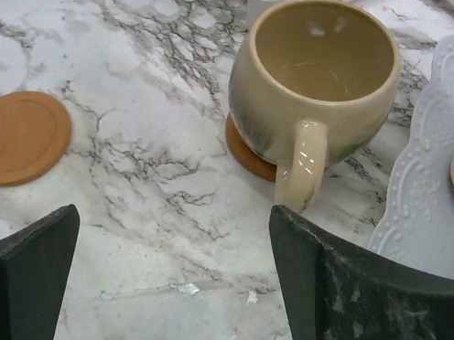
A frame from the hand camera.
Edge to edge, the beige mug at column 316, row 69 spans 10.7 centimetres.
The picture puts the beige mug at column 316, row 69 at a depth of 25.1 centimetres.
